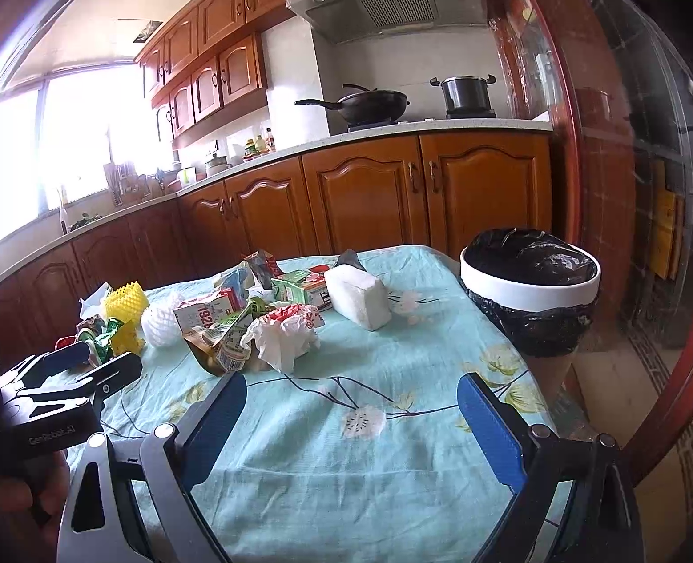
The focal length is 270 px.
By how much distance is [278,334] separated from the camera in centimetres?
22.0

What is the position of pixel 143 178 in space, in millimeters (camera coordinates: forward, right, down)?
(1392, -1374, -720)

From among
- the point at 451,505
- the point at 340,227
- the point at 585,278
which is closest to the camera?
the point at 451,505

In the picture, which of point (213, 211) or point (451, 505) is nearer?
point (451, 505)

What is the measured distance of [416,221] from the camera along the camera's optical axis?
92.4cm

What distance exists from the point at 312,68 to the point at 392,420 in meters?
1.49

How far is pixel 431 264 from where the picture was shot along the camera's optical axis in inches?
15.79

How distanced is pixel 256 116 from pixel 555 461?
2.00 m

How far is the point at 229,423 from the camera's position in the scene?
0.294 ft

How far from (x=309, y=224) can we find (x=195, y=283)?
61.7 centimetres

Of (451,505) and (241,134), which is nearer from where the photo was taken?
(451,505)

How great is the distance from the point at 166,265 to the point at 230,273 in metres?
1.27

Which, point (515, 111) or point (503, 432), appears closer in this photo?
point (503, 432)

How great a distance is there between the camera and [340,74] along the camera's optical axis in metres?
1.24

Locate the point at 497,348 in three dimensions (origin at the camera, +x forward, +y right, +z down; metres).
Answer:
(0.201, 0.127, 0.055)

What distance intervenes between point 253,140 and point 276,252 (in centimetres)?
93.9

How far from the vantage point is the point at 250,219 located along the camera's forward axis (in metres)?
1.20

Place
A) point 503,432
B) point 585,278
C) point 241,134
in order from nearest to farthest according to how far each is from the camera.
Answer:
point 503,432
point 585,278
point 241,134

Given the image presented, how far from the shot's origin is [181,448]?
0.194 ft

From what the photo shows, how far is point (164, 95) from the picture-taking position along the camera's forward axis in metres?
1.39

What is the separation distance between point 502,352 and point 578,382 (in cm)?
67.3

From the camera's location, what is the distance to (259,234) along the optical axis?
3.990 feet

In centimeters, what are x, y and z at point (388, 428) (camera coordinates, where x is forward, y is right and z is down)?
(15.7, 2.7, 9.4)
